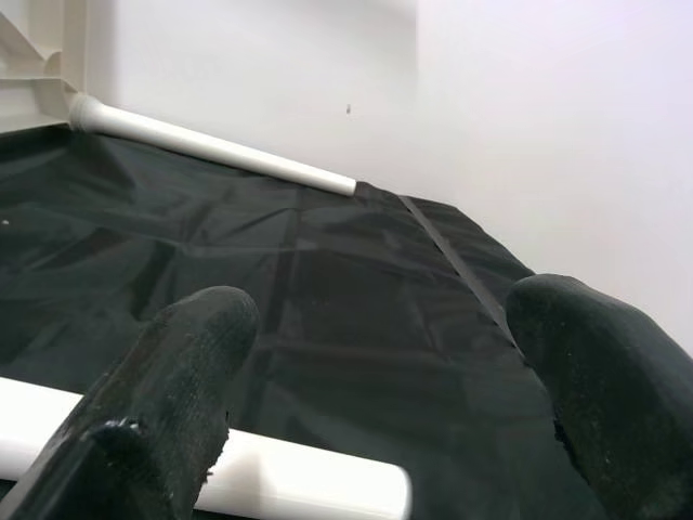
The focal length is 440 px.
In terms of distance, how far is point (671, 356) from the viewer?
0.205ft

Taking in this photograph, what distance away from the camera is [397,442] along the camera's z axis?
0.21m

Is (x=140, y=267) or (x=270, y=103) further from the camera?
(x=270, y=103)

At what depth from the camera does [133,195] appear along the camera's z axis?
0.38 meters

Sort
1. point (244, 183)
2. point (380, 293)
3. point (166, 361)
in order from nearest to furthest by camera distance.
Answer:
point (166, 361), point (380, 293), point (244, 183)

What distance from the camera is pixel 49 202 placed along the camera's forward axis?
321 millimetres

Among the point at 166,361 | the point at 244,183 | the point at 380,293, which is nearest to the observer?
the point at 166,361

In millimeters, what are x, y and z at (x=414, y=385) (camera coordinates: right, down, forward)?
(39, 74, 250)

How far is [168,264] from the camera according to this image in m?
0.29

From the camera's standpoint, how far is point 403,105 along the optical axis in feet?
2.03

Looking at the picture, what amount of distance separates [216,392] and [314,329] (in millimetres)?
199

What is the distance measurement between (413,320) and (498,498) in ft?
0.45

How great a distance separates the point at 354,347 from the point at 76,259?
17.6 centimetres

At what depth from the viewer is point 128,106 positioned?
1.915 feet

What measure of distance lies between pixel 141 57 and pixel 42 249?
0.40m

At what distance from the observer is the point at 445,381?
0.26 meters

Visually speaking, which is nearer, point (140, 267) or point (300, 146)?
point (140, 267)

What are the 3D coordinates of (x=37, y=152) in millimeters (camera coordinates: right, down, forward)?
(-297, -99, 422)

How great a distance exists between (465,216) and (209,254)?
16.50 inches

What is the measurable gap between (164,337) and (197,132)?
592mm

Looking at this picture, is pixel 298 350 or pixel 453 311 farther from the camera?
pixel 453 311

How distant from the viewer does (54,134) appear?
493mm

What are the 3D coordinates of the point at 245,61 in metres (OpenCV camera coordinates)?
(-0.133, -0.256, 0.581)
